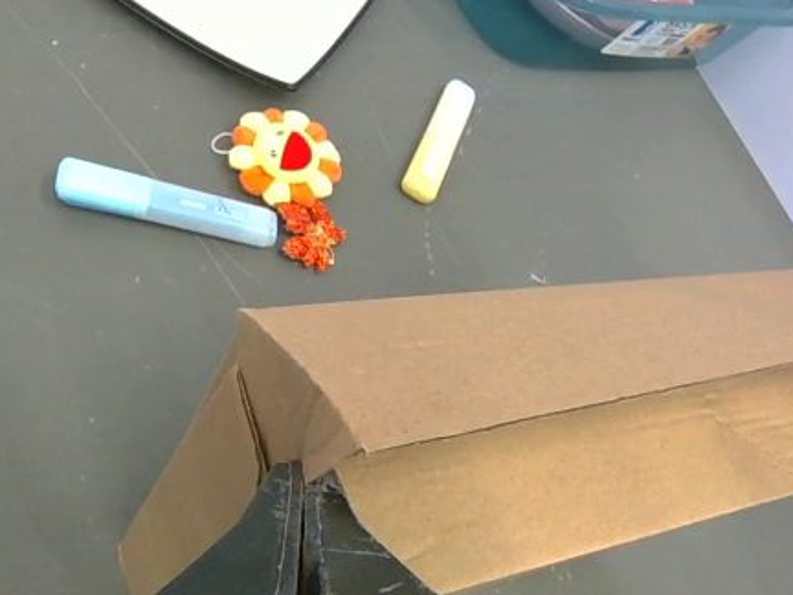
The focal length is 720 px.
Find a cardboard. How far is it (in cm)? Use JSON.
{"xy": [397, 384], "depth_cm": 14.2}
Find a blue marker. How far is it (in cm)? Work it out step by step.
Location: (89, 186)
Endpoints: (55, 177), (278, 233)
Span in the image = √((278 − 55)² + (233 − 177)²) = 230 px
Actual span ≈ 11.9 cm
Depth = focal length × actual span / span in the image = 720 × 11.9 / 230 = 37.3 cm
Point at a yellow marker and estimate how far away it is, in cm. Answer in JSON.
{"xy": [446, 123], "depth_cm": 48.9}
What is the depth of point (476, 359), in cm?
15.8
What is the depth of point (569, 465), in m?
0.197
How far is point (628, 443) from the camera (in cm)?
20.7
